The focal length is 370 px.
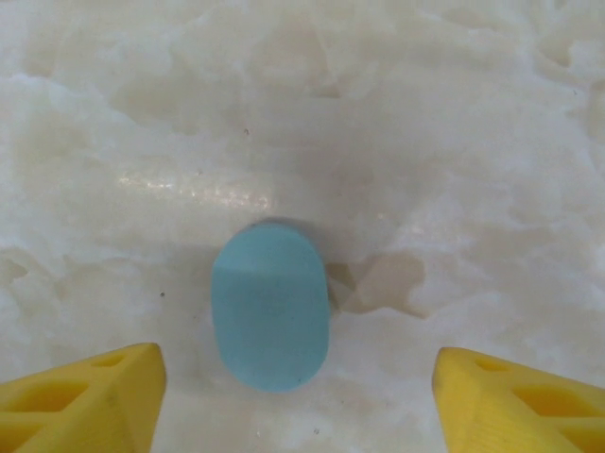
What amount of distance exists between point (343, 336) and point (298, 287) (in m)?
0.041

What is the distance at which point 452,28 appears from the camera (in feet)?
0.448

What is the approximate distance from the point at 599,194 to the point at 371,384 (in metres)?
0.119

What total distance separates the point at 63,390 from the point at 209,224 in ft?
0.278

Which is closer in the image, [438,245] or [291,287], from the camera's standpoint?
[291,287]

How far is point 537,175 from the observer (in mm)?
144

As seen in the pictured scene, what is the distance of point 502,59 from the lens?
0.138 meters

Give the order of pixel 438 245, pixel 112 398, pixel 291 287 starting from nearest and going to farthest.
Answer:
pixel 112 398 < pixel 291 287 < pixel 438 245

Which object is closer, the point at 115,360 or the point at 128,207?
the point at 115,360

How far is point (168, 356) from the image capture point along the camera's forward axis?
156 millimetres

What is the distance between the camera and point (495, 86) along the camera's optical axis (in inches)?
5.49

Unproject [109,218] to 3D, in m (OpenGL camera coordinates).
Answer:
(-0.075, 0.004, -0.148)

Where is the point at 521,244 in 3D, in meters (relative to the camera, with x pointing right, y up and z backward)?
(0.090, -0.006, -0.148)

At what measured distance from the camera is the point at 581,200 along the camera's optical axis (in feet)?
0.477

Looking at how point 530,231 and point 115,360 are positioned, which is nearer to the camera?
point 115,360

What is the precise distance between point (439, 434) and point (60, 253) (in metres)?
0.177

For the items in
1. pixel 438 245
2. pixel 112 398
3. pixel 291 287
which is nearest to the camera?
pixel 112 398

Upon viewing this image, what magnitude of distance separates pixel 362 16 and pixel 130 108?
3.69 inches

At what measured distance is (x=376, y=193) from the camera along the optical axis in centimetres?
14.6

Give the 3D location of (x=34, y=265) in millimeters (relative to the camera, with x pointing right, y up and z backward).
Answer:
(-107, -15, -151)

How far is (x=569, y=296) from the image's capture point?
0.151 meters

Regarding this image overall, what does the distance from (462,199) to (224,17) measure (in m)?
0.114

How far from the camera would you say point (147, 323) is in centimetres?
15.4
